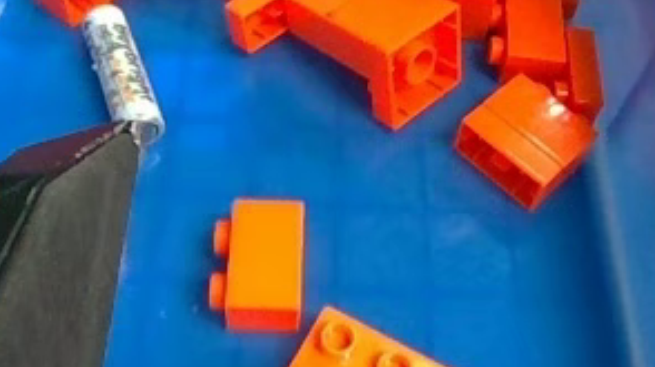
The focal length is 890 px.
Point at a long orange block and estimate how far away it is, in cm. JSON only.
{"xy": [257, 290], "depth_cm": 20.9}
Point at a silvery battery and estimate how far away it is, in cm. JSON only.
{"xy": [119, 63], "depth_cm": 24.6}
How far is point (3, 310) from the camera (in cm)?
6.5
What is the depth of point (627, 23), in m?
0.244
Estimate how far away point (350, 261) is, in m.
0.229
